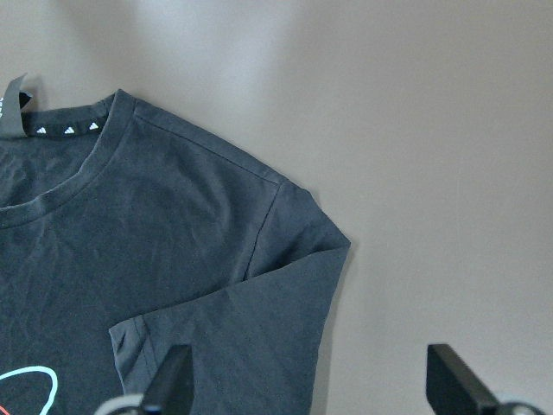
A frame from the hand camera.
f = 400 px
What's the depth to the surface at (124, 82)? about 0.319 metres
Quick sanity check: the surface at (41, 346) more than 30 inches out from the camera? no
